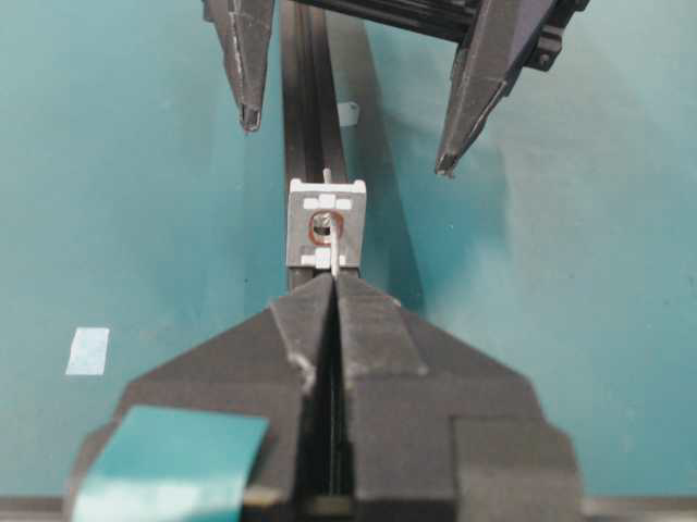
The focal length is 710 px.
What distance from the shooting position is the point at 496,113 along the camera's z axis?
1.067ft

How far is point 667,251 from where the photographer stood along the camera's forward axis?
0.267m

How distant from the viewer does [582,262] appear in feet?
0.848

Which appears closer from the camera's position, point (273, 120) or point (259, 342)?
point (259, 342)

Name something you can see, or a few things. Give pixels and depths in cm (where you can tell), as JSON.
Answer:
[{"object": "thin pale wire", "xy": [334, 253]}, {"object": "fitting", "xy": [328, 227], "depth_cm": 18.2}]

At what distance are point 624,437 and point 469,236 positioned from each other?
9.1 cm

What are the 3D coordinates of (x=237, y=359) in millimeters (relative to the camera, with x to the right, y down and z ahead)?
(-14, 11, 90)

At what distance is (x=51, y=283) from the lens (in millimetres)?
230

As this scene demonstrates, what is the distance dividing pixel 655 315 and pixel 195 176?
175 mm

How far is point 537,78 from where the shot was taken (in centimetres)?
35.0

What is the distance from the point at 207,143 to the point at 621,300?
0.170 metres

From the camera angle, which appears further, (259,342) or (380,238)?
(380,238)

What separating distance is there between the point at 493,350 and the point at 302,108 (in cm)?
10.7

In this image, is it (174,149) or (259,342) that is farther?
(174,149)

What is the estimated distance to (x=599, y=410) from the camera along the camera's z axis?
8.38 inches

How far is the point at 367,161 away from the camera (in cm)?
29.2

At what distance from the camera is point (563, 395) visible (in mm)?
216

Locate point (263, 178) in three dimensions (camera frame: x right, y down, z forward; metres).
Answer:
(-0.032, -0.036, 0.276)
